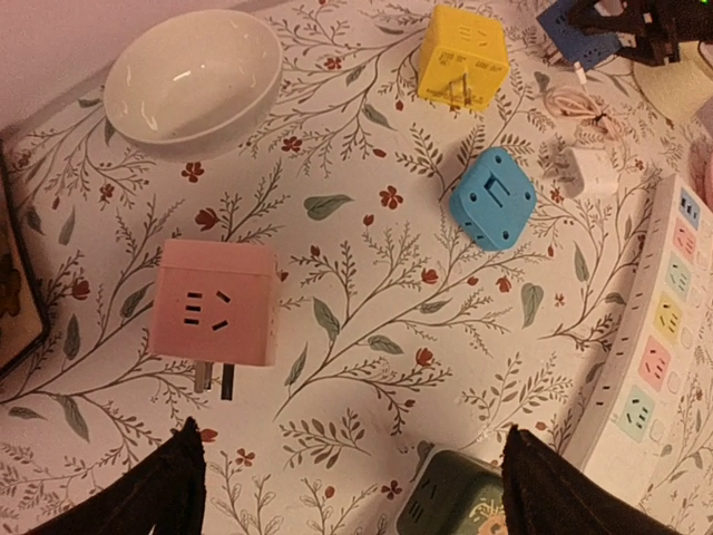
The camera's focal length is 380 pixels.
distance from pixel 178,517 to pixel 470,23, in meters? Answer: It comes to 0.331 m.
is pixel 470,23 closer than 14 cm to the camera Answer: no
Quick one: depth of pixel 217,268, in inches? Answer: Roughly 6.9 in.
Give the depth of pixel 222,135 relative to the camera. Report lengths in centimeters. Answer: Looks like 19.7 cm.
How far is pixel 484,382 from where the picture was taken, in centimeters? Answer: It's roughly 23.2 cm from the lens.
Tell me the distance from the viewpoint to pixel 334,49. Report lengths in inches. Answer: Pixel 334,49 sits about 11.6 in away.
